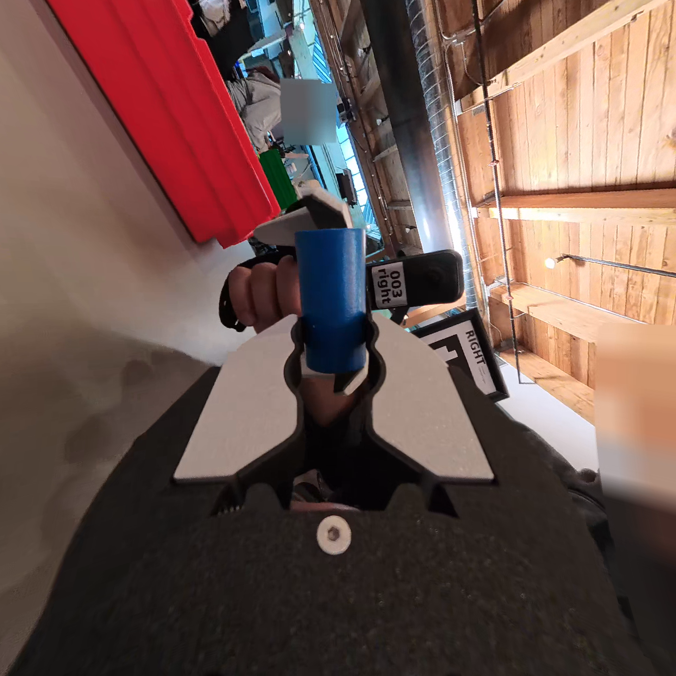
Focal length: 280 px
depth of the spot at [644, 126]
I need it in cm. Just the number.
214

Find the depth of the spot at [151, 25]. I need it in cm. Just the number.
25

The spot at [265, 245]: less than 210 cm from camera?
No.

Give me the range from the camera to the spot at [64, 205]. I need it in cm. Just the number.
18

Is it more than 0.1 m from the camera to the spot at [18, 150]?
Yes.

